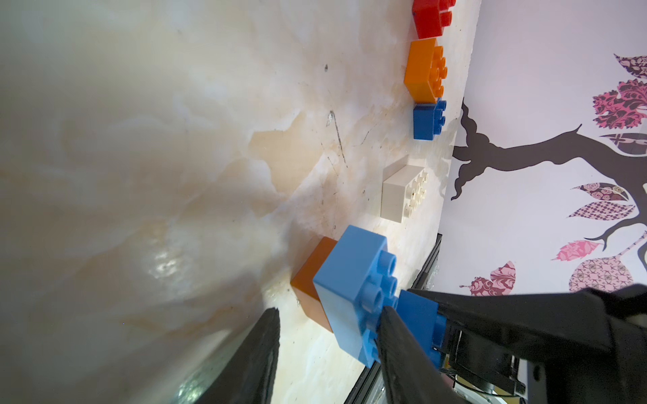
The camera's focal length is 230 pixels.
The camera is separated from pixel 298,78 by 8.7 cm.
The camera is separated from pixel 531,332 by 10.1 cm.
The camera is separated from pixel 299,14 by 8.1 cm.
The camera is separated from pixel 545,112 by 49.0 cm.
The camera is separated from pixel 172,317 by 6.4 cm.
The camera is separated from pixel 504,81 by 51.8 cm.
